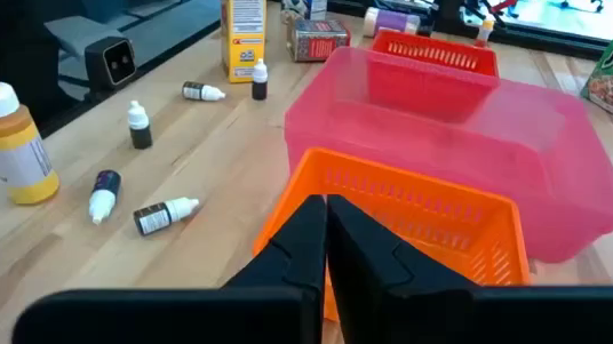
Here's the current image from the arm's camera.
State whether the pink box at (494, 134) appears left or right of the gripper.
Right
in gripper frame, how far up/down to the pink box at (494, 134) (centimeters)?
7.4 cm down
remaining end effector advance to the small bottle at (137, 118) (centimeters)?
~23.7 cm
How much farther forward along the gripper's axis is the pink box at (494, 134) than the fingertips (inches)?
~12.0 in
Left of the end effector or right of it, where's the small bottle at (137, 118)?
Left
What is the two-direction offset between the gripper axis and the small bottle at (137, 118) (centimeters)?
15.9 cm to the left and 3.7 cm down
